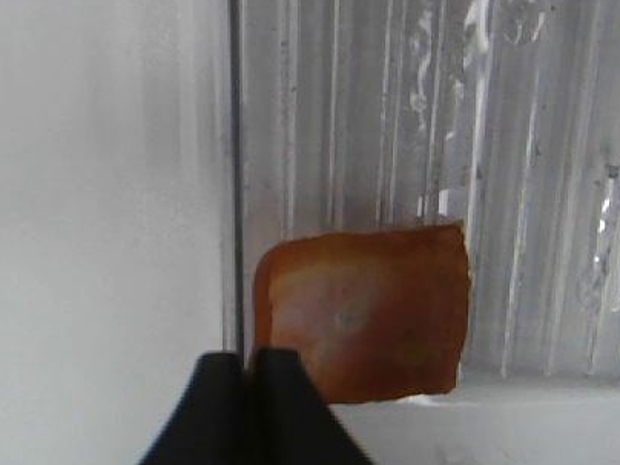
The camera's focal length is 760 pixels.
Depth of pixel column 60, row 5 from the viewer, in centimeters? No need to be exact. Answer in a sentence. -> Pixel column 60, row 5 has a depth from the camera of 16 centimeters.
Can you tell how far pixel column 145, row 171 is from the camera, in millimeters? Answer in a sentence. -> The distance from the camera to pixel column 145, row 171 is 172 millimeters.
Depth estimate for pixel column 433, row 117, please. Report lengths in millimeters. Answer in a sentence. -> Measured from the camera, pixel column 433, row 117 is 173 millimeters away.
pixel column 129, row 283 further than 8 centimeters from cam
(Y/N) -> Y
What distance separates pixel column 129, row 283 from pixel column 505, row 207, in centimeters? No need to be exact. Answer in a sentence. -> The actual distance between pixel column 129, row 283 and pixel column 505, row 207 is close to 9 centimeters.
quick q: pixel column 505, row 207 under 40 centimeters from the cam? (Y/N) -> Y
